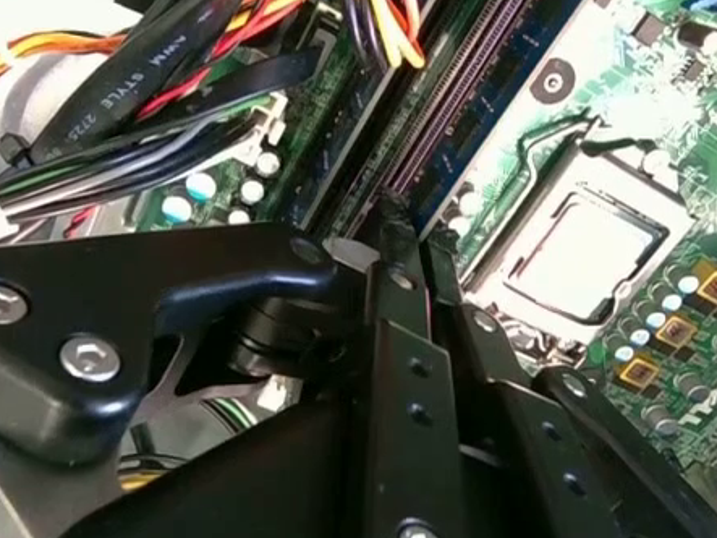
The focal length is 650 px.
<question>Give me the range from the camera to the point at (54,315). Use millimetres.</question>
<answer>Around 73 mm</answer>
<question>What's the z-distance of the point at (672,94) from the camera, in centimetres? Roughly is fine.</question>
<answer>Around 17 cm</answer>
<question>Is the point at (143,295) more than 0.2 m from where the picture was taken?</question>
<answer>No</answer>
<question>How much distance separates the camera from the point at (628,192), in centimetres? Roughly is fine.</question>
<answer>Around 18 cm</answer>
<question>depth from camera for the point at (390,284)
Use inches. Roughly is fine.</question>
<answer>Around 5 in</answer>
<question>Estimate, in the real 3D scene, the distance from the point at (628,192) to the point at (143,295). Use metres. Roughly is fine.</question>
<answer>Around 0.14 m</answer>
